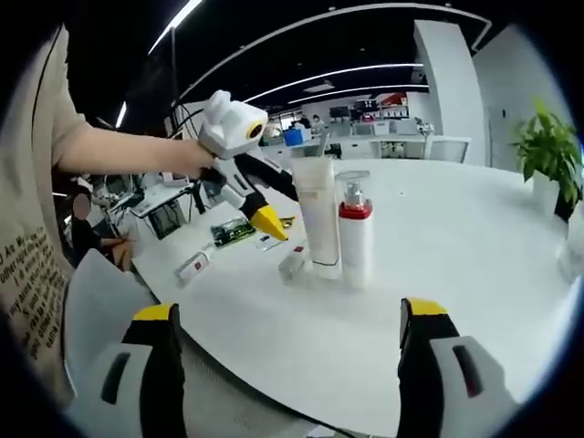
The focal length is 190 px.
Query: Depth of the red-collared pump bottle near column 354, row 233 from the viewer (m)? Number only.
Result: 0.221
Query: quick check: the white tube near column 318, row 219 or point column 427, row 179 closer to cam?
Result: white tube near column 318, row 219
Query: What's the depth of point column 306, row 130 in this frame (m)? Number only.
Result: 3.235
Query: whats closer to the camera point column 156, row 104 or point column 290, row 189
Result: point column 290, row 189
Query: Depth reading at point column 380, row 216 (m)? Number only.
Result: 0.437
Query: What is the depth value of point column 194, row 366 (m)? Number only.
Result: 0.185
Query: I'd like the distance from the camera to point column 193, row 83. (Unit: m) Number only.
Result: 3.009
